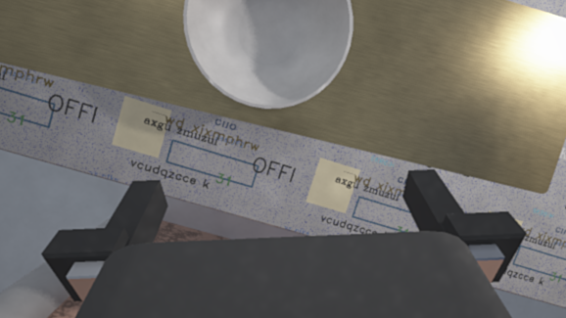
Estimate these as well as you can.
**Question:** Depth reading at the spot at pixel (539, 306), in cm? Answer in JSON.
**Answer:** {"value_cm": 119}

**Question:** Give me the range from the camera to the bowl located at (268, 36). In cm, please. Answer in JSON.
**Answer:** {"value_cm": 33}

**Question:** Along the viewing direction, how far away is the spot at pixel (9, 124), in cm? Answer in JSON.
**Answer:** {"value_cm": 33}

